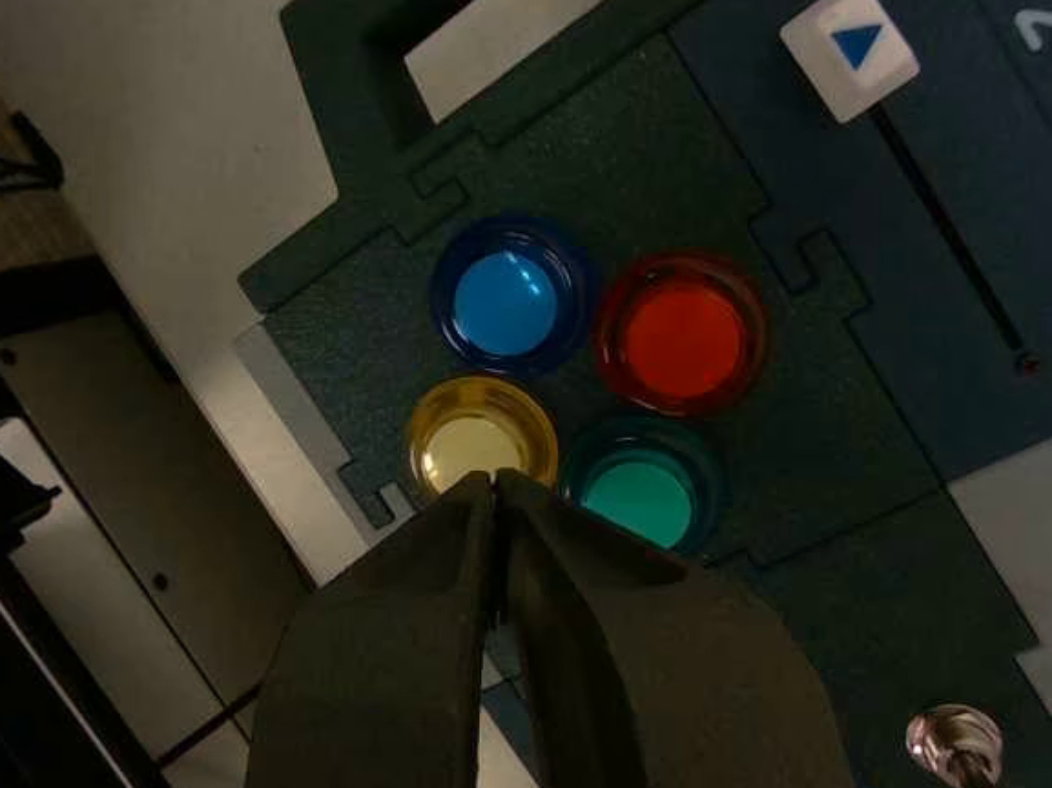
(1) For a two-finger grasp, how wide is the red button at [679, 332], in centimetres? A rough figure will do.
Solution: 3 centimetres.
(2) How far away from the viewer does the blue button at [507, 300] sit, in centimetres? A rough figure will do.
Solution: 15 centimetres.
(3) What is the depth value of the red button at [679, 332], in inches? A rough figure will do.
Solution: 6 inches.
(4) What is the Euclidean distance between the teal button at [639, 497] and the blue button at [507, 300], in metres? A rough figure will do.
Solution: 0.05 metres.
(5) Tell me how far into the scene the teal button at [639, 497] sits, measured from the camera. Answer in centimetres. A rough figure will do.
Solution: 15 centimetres.
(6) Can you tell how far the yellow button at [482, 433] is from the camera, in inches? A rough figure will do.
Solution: 6 inches.
